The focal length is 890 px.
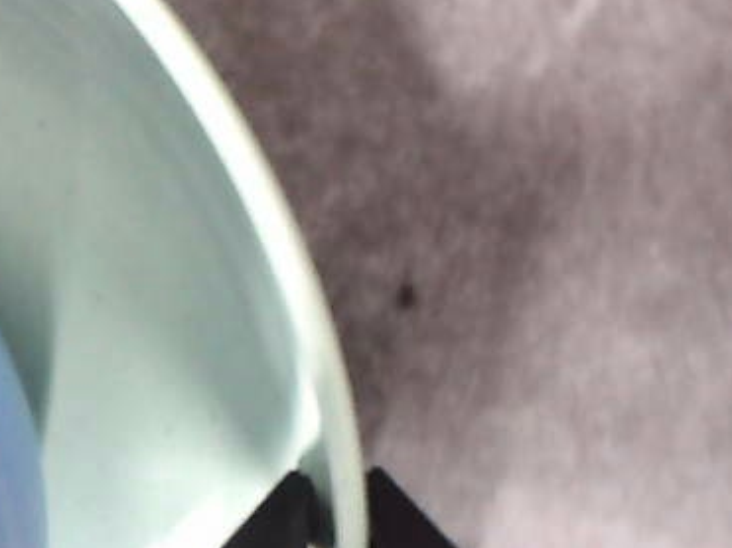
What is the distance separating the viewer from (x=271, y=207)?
102 mm

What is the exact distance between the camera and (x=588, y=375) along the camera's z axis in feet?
0.395

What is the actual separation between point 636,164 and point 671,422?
0.035m

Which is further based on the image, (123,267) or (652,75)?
(123,267)

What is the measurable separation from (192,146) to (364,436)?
0.160 feet

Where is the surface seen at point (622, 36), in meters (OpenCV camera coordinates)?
(0.031, -0.029, 0.109)

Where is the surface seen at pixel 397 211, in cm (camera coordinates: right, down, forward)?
(0.4, -0.8, 12.1)

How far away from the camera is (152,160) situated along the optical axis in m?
0.126

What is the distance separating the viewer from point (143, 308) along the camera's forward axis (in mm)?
133

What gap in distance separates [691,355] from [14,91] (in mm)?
102

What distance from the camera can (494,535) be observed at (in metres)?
0.130

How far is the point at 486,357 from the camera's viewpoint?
123 millimetres

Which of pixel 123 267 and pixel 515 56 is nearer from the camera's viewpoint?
pixel 515 56

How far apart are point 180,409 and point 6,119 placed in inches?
1.99

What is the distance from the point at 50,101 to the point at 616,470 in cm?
9.6

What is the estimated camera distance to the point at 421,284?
123mm

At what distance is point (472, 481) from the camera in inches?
5.05

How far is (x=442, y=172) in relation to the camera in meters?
0.118

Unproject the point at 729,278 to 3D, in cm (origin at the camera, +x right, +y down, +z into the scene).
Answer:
(4.5, 0.1, 11.3)

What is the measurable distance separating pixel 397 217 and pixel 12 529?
2.55 inches
